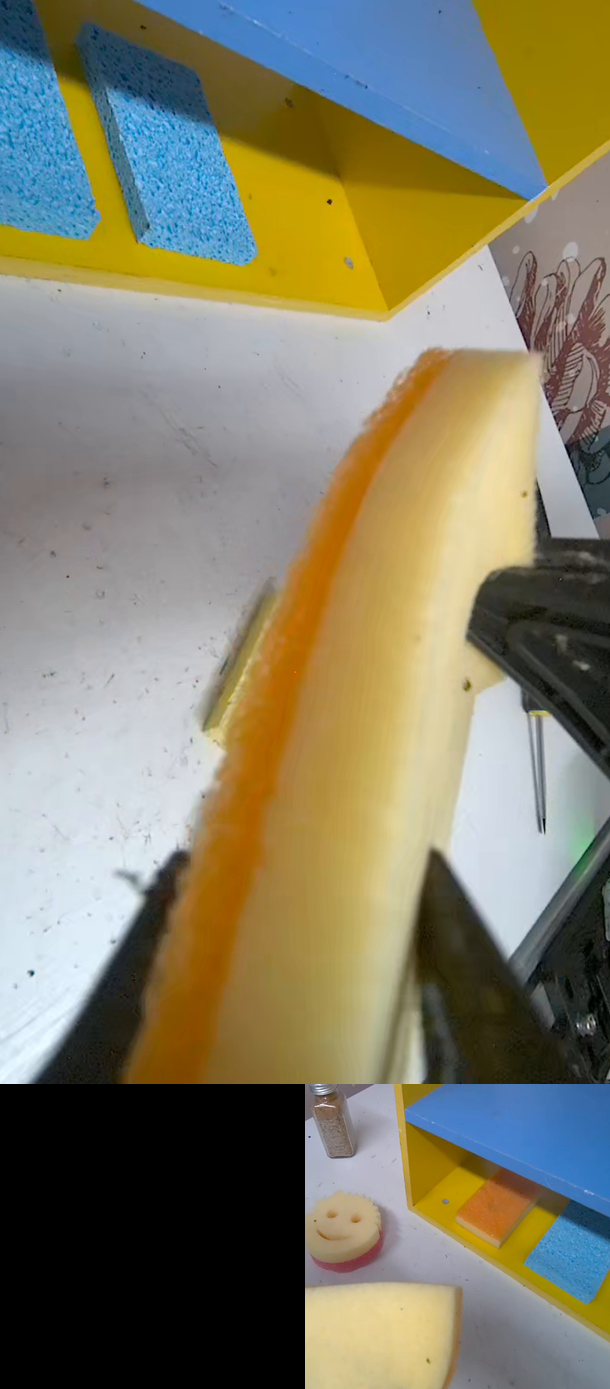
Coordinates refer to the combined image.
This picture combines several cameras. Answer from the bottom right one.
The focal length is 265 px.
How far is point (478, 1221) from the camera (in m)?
0.33
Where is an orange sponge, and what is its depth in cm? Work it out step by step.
Location: (497, 1207)
Edges: (479, 1187), (520, 1222)
Apparent size = sqrt((520 - 479)^2 + (1222 - 1187)^2) = 54 px
Real size: about 7.1 cm
Distance from the camera = focal length * real size / apparent size = 265 * 7.1 / 54 = 34.8 cm
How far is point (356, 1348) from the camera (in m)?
0.09
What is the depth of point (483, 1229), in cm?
32.7
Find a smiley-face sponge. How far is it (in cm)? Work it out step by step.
Location: (343, 1229)
Edges: (305, 1245), (378, 1209)
Apparent size = sqrt((378 - 305)^2 + (1245 - 1209)^2) = 81 px
Real size: about 10.0 cm
Distance from the camera = focal length * real size / apparent size = 265 * 10.0 / 81 = 32.7 cm
